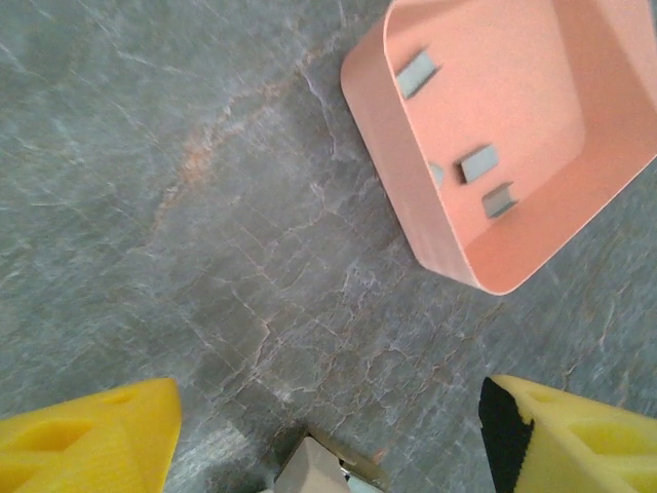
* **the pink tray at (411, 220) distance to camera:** 189 mm
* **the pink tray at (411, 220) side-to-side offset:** 38 mm right
